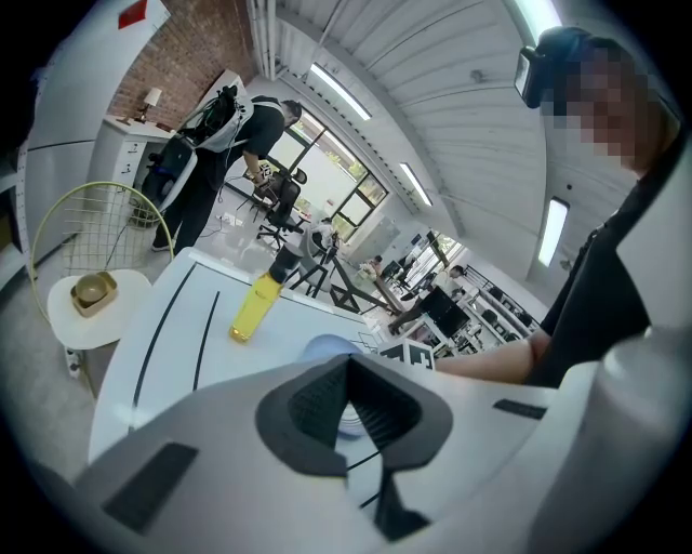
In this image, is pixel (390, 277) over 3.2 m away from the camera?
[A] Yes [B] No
[A] Yes
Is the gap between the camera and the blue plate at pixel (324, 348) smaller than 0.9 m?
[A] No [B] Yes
[B] Yes
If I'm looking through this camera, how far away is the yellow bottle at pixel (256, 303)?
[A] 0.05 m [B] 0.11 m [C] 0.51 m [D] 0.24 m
[D] 0.24 m
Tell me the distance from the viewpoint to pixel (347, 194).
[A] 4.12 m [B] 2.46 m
[A] 4.12 m
